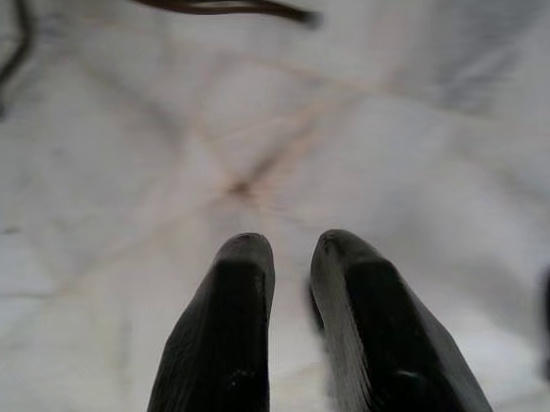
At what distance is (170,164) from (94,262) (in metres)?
0.240

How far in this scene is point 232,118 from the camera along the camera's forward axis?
750mm

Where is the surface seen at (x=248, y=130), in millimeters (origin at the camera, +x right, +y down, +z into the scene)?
(-48, -137, 742)

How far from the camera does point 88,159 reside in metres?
0.777

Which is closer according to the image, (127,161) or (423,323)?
(423,323)

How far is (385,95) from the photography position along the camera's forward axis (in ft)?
2.468

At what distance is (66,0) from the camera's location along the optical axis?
80.5 centimetres

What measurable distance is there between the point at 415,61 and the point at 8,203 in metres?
0.843

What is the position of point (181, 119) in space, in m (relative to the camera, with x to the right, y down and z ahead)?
(-0.176, -0.162, 0.761)

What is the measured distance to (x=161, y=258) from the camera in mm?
744

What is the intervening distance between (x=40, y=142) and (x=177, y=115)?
0.948 ft

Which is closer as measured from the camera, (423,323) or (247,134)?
(423,323)

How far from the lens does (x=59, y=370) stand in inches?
29.82

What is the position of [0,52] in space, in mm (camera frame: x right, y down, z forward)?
(-565, -317, 820)

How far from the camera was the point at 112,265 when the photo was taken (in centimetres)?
75.6

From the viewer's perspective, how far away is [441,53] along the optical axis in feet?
2.534

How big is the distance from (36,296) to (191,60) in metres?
0.551

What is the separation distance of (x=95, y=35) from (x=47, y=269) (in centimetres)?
47.1

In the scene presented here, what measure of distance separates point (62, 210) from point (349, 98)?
59.0cm

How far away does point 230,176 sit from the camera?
73.5 cm

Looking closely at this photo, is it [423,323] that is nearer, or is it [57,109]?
[423,323]
